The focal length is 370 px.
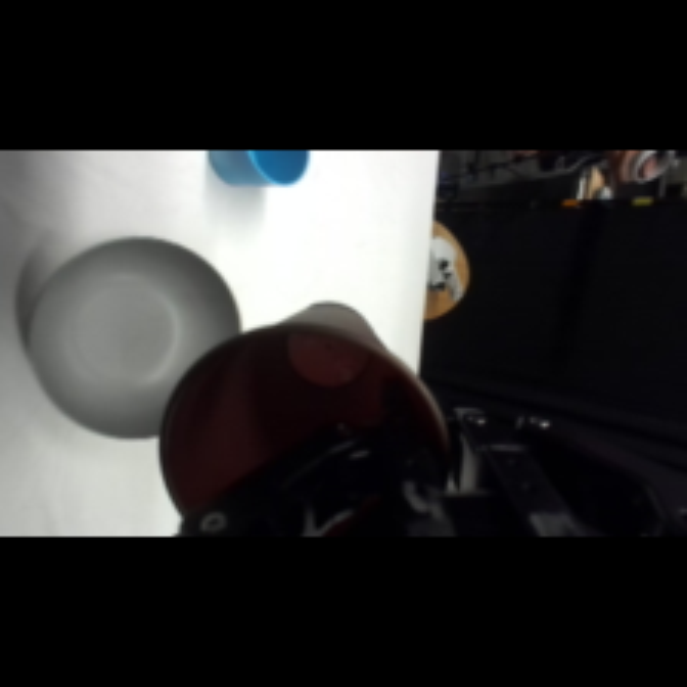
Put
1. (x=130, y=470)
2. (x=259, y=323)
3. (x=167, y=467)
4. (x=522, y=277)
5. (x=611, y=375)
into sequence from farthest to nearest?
1. (x=522, y=277)
2. (x=611, y=375)
3. (x=259, y=323)
4. (x=130, y=470)
5. (x=167, y=467)

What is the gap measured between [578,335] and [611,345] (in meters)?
0.13

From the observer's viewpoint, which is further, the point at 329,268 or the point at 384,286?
the point at 384,286

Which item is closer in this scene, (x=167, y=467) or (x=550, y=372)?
(x=167, y=467)

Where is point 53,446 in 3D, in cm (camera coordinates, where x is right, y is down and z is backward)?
(-25.9, 8.8, -33.0)

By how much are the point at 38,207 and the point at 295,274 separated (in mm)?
269

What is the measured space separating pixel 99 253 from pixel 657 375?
1.80 meters

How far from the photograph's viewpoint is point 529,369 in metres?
1.73

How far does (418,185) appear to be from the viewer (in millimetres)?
673

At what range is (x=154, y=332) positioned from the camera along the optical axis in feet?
1.22

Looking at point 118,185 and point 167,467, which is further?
point 118,185

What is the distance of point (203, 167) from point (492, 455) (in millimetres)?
412

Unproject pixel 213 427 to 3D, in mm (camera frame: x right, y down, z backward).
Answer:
(-51, 31, -144)

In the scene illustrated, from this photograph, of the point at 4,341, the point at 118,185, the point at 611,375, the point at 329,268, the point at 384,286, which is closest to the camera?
the point at 4,341

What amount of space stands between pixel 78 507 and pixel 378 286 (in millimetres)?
487

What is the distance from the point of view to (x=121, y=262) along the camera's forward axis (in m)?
0.33

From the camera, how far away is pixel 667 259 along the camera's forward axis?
1.45 meters

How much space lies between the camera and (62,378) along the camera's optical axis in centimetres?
31.0

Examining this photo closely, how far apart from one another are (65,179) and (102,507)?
30.5 cm

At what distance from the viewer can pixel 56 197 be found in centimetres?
30.8

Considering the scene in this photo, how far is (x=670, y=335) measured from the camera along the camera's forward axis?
141.1cm

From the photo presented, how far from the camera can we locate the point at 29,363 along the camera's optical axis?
30.9 cm

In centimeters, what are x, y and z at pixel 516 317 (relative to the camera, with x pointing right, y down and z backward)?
(82.8, -14.9, -178.7)
